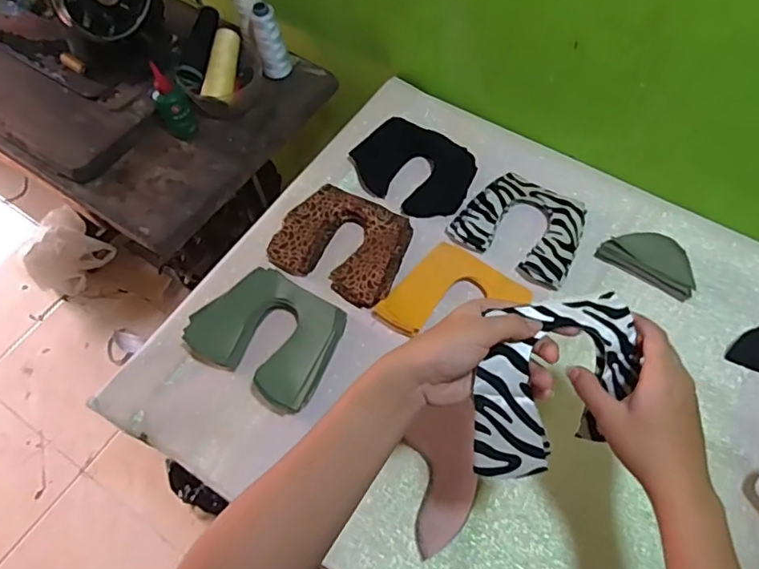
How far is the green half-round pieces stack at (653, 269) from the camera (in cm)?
68.7
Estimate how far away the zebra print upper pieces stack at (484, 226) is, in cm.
71.5
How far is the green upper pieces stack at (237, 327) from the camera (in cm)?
64.1
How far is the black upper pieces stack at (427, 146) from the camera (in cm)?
76.6
